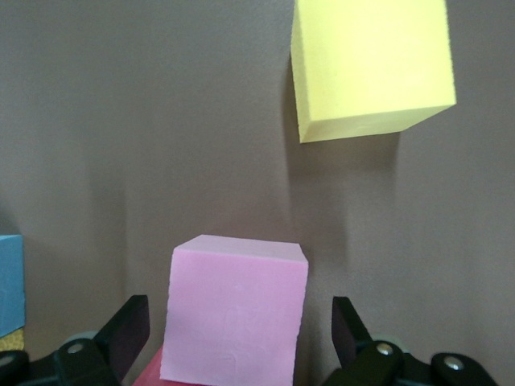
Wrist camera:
**Question:** Find the gripper displacement, left-right and up-down in the camera view, that aligns it with the yellow block at x=372, y=63. Reply in plain English.
**Answer:** Move 5.9 cm right and 12.1 cm up to align with the yellow block at x=372, y=63.

**Question:** What depth does the camera see the yellow block at x=372, y=63 at? Reply in plain English.
**Answer:** 13.2 cm from the camera.

**Question:** how far is the pink block at x=236, y=293 away from the gripper tips
Reply in plain English.
**Answer:** 3.6 cm from the fingertips.

